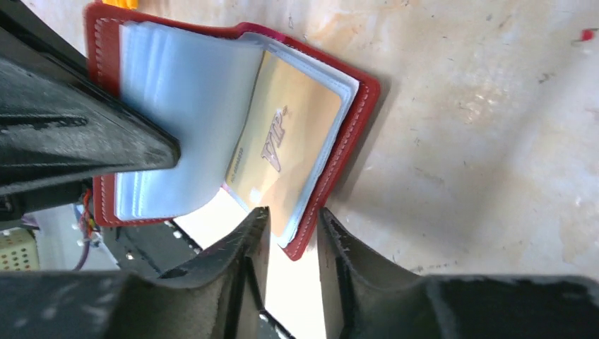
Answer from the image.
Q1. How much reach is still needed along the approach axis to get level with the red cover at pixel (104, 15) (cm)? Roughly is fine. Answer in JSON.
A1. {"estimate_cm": 3}

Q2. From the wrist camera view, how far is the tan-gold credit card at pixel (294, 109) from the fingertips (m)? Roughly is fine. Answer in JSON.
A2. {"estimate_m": 0.05}

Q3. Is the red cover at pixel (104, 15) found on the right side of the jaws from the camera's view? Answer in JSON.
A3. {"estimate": false}

